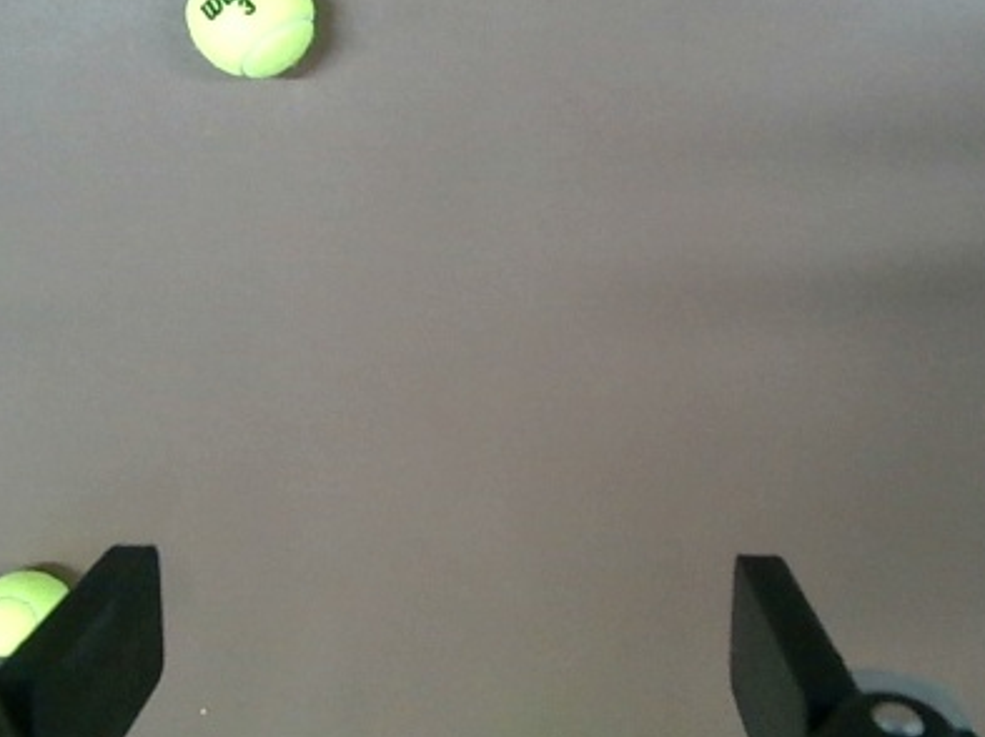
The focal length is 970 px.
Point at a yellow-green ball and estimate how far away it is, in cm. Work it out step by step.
Position in the image: (246, 11)
Endpoints: (186, 15), (314, 15)
Apparent size = 314 - 186 = 128 px
Physical size ~ 6.8 cm
Distance = focal length * physical size / apparent size = 970 * 6.8 / 128 = 51.5 cm
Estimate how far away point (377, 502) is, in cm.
64.0
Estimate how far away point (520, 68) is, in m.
0.580
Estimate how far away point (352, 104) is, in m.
0.585
